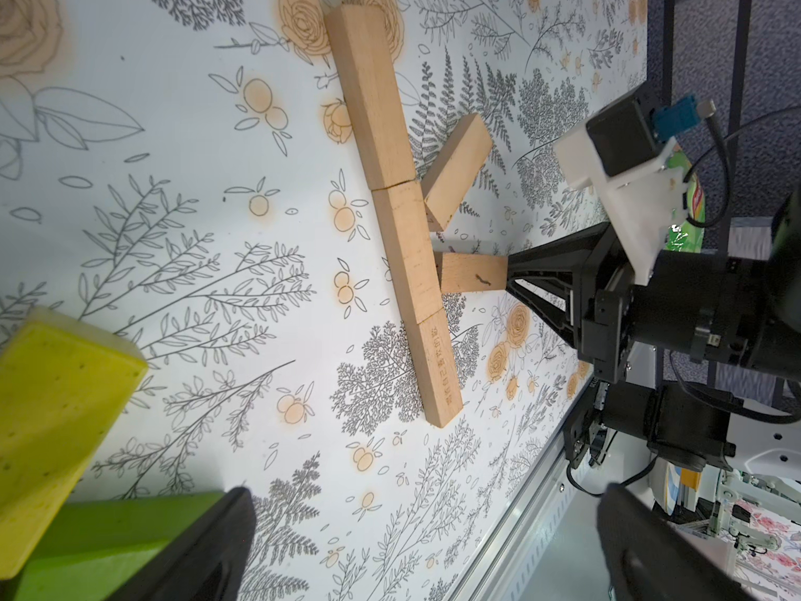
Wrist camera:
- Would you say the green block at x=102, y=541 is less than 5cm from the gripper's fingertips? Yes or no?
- no
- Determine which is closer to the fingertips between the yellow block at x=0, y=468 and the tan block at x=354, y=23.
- The yellow block sits closer.
